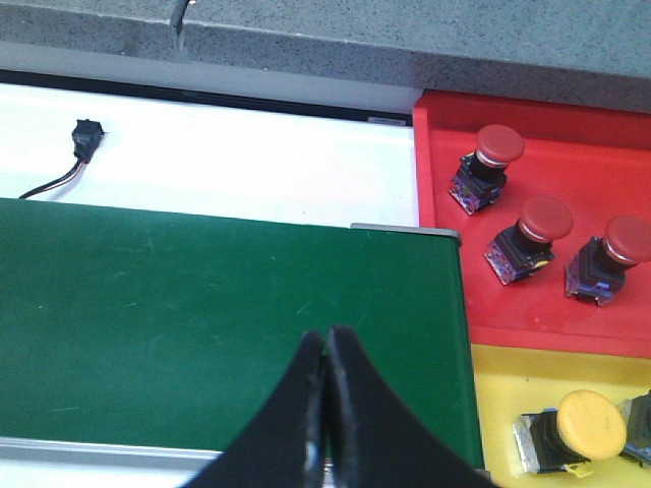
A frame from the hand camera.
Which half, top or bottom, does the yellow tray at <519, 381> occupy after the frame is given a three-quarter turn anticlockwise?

bottom

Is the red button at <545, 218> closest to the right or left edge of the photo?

right

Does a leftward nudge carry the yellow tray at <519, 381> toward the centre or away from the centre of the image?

toward the centre

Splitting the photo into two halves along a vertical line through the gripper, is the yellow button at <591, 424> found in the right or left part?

right

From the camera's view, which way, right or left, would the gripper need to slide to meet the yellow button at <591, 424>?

right

